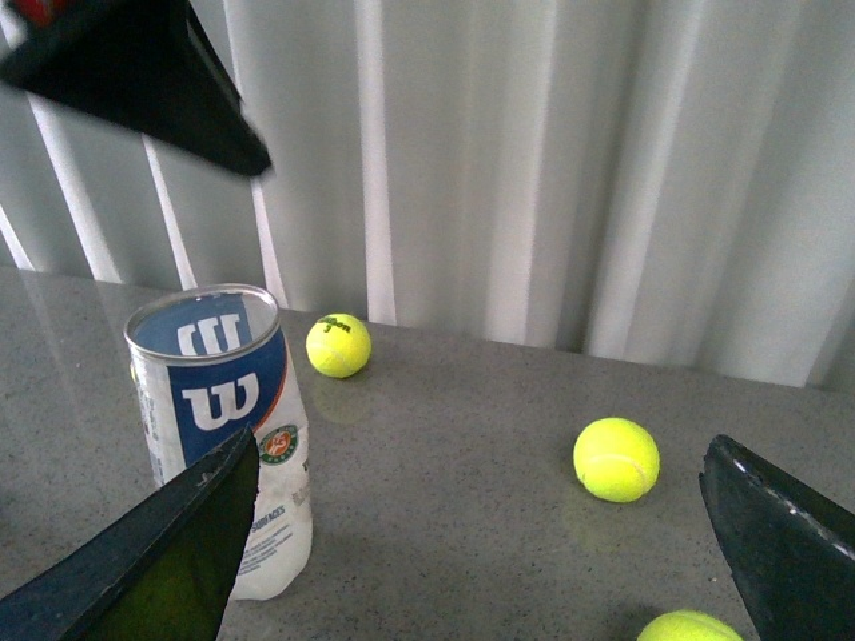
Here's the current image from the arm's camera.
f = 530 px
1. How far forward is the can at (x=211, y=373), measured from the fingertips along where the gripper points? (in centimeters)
11.7cm.
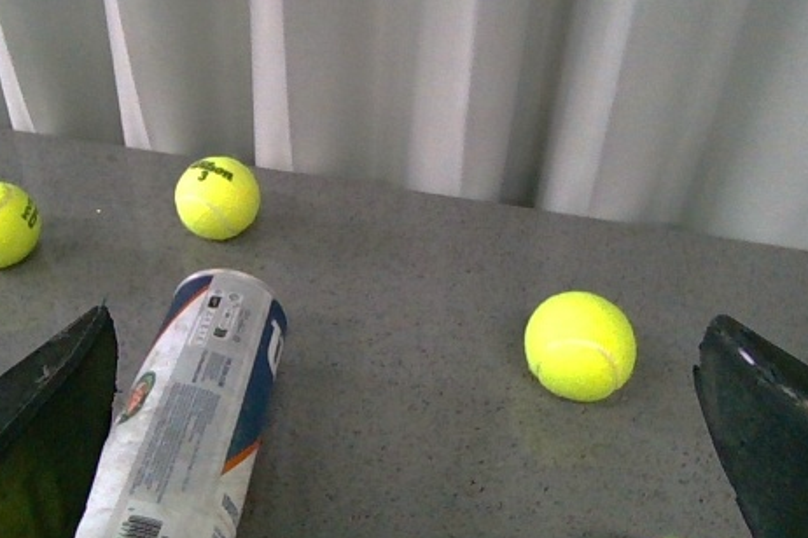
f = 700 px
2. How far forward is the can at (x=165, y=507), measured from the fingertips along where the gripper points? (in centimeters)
11.6cm.
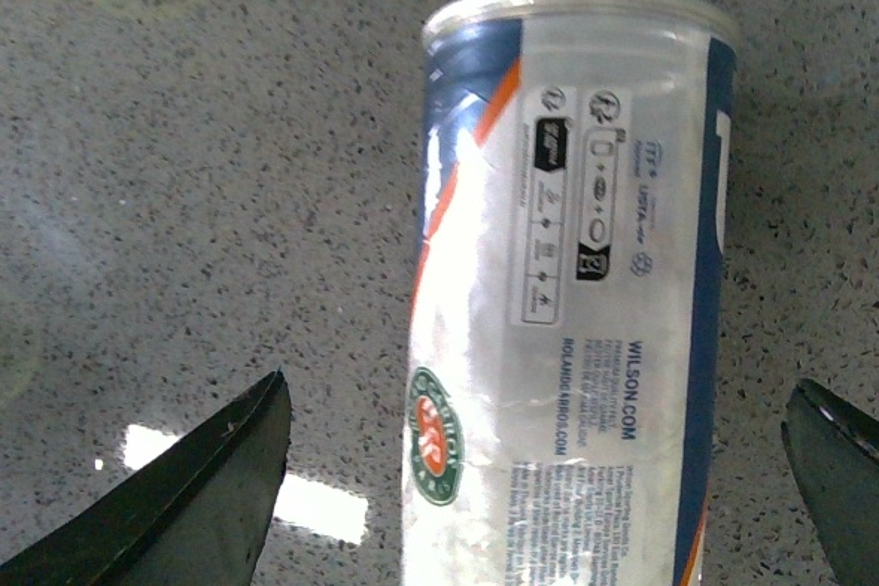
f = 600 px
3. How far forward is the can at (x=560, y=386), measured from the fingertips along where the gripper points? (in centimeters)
0.9cm.
